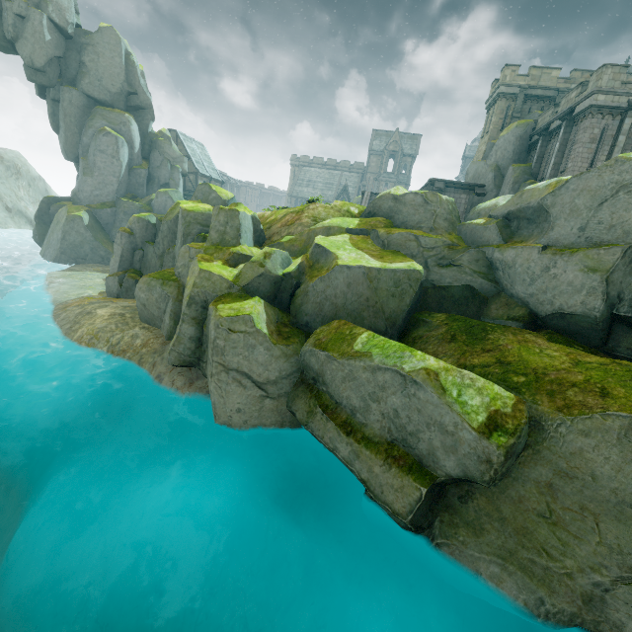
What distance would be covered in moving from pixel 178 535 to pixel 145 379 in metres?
6.86

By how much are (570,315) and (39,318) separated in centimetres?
2603

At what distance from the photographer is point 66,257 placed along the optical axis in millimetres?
32750

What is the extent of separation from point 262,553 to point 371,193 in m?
31.9

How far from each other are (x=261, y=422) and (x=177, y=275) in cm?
894

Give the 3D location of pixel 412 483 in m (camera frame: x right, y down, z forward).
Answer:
(2.34, 4.07, 7.68)

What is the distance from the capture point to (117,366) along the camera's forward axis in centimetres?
1478

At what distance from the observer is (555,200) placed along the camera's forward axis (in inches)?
434

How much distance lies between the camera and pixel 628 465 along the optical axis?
6590mm

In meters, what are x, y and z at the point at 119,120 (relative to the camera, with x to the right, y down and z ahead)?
(-22.49, -22.37, 36.25)

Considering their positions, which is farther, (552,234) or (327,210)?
(327,210)

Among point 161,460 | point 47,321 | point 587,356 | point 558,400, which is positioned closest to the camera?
point 558,400

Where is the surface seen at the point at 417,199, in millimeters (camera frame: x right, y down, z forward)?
(4922, -5643, 15367)

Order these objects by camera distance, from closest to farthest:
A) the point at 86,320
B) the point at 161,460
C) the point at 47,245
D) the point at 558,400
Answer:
1. the point at 558,400
2. the point at 161,460
3. the point at 86,320
4. the point at 47,245

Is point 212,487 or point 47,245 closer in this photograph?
point 212,487

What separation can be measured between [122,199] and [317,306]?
34403 millimetres

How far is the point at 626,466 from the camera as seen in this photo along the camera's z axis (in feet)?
21.7

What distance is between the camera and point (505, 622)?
7500mm

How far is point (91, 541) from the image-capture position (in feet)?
30.1

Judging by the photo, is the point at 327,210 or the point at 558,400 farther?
the point at 327,210

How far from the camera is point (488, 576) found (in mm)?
7312

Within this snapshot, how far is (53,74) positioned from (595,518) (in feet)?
170

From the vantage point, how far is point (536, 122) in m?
26.1
